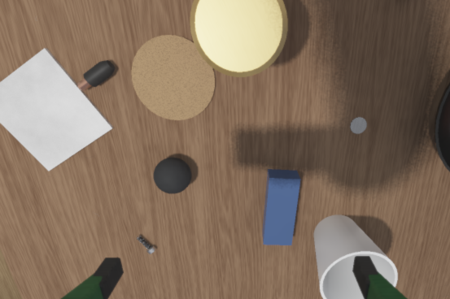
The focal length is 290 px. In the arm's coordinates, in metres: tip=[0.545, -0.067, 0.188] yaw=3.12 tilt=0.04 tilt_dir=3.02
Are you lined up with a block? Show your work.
Block: pixel (280, 206)
Where the gripper would land: (242, 129)
Error right in the image ≈ 0.043 m
Error up in the image ≈ -0.090 m
Image right, in the arm's axes = (cos(yaw), sin(yaw)) = (cos(3.12), sin(3.12)) = (-1.000, 0.022)
Image up, in the arm's axes = (-sin(yaw), cos(yaw)) = (-0.022, -1.000)
Move = error right × image right + error up × image up = 0.043 × (-1.000, 0.022) + (-0.090) × (-0.022, -1.000) = (-0.041, 0.091) m
Target = tip + move = (0.545, -0.067) + (-0.041, 0.091) = (0.504, 0.024) m
Distance to move = √((-0.041)² + 0.091²) = 0.100 m
Lined up (within 0.02 m)? 0.100 ≥ 0.02, so no
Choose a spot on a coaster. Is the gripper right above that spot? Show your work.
Coaster: pixel (172, 77)
Where the gripper would land: (242, 129)
Error right in the image ≈ -0.074 m
Error up in the image ≈ 0.061 m
Image right, in the arm's axes = (cos(yaw), sin(yaw)) = (cos(3.12), sin(3.12)) = (-1.000, 0.022)
Image up, in the arm's axes = (-sin(yaw), cos(yaw)) = (-0.022, -1.000)
Move = error right × image right + error up × image up = -0.074 × (-1.000, 0.022) + 0.061 × (-0.022, -1.000) = (0.073, -0.063) m
Target = tip + move = (0.545, -0.067) + (0.073, -0.063) = (0.618, -0.130) m
Distance to move = √(0.073² + (-0.063)²) = 0.096 m
Lined up (within 0.02 m)? 0.096 ≥ 0.02, so no
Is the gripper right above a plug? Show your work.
Plug: pixel (97, 75)
Where the gripper would land: (242, 129)
Error right in the image ≈ -0.147 m
Error up in the image ≈ 0.066 m
Image right, in the arm's axes = (cos(yaw), sin(yaw)) = (cos(3.12), sin(3.12)) = (-1.000, 0.022)
Image up, in the arm's axes = (-sin(yaw), cos(yaw)) = (-0.022, -1.000)
Move = error right × image right + error up × image up = -0.147 × (-1.000, 0.022) + 0.066 × (-0.022, -1.000) = (0.146, -0.069) m
Target = tip + move = (0.545, -0.067) + (0.146, -0.069) = (0.691, -0.136) m
Distance to move = √(0.146² + (-0.069)²) = 0.161 m
Lined up (within 0.02 m)? 0.161 ≥ 0.02, so no
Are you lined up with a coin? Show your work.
Coin: pixel (358, 125)
Where the gripper would land: (242, 129)
Error right in the image ≈ 0.137 m
Error up in the image ≈ 0.004 m
Image right, in the arm's axes = (cos(yaw), sin(yaw)) = (cos(3.12), sin(3.12)) = (-1.000, 0.022)
Image up, in the arm's axes = (-sin(yaw), cos(yaw)) = (-0.022, -1.000)
Move = error right × image right + error up × image up = 0.137 × (-1.000, 0.022) + 0.004 × (-0.022, -1.000) = (-0.137, -0.001) m
Target = tip + move = (0.545, -0.067) + (-0.137, -0.001) = (0.408, -0.068) m
Distance to move = √((-0.137)² + (-0.001)²) = 0.137 m
Lined up (within 0.02 m)? 0.137 ≥ 0.02, so no
